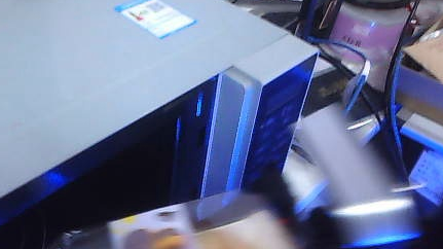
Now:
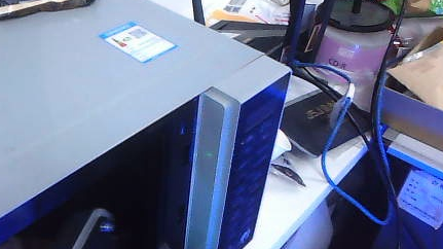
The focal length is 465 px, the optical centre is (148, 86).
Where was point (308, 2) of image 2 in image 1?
out of view
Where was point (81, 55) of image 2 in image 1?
[93, 25]
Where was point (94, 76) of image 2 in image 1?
[106, 48]
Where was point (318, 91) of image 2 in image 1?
[331, 68]
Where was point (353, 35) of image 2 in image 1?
[369, 12]
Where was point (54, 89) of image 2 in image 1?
[65, 59]
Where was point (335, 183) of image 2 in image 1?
hidden
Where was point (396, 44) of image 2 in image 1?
[413, 23]
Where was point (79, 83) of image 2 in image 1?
[91, 55]
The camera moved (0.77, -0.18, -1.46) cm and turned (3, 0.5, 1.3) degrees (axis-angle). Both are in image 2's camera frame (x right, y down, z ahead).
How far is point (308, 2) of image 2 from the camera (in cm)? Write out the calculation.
In image 1: out of view, so can't triangulate
Depth by eye ~ 85.7 cm
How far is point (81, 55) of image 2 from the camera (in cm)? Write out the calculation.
In image 1: (93, 25)
Lens distortion: small
Without the rotation = (93, 25) rotated by (-3, -0.5, -1.3) degrees = (88, 51)
Parallax in x = 88 - 81 = 7 px, too small to triangulate
Depth by eye ~ 41.0 cm
